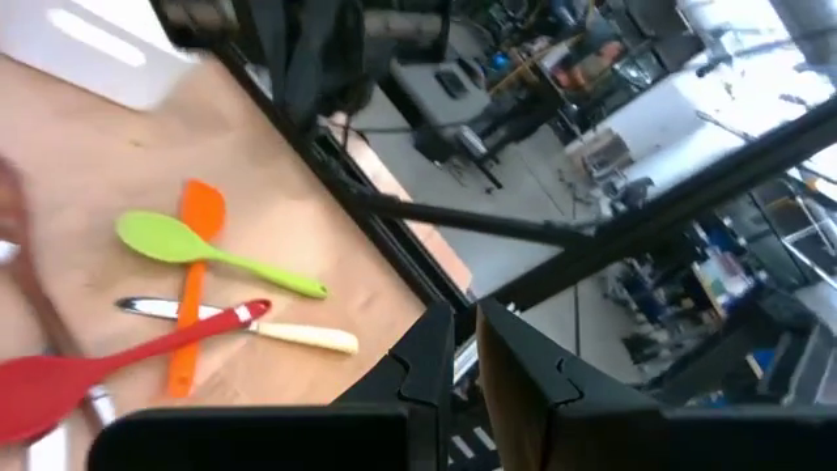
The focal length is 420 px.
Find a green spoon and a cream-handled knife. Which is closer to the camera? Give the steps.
Green spoon: pixel (154, 234), depth ≈ 33.1 cm
Cream-handled knife: pixel (332, 339), depth ≈ 41.4 cm
Depths: 33.1 < 41.4
Answer: green spoon
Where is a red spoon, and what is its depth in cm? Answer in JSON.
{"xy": [45, 381], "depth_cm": 23.0}
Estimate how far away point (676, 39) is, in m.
3.85
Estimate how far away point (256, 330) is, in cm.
36.6
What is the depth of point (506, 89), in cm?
386.4
